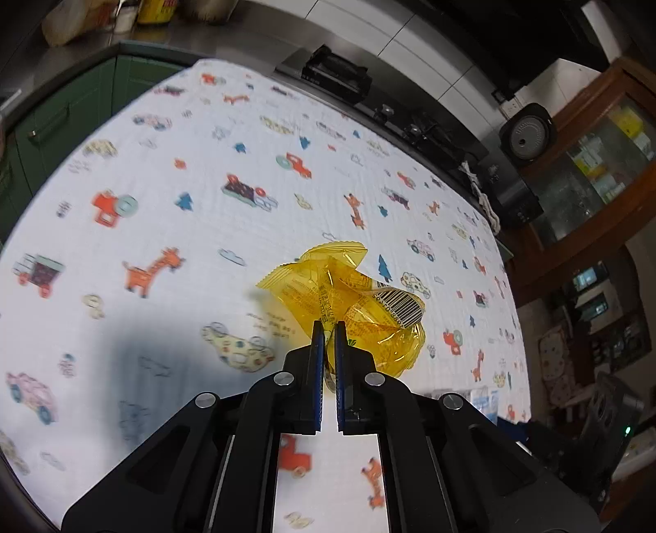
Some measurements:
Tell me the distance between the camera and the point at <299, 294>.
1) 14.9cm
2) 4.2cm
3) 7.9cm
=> 1)
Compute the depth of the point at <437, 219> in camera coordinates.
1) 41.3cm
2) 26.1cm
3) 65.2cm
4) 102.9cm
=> 1)
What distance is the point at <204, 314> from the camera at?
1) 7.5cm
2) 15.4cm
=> 2)
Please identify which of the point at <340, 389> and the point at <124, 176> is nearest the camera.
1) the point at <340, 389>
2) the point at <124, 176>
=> 1)
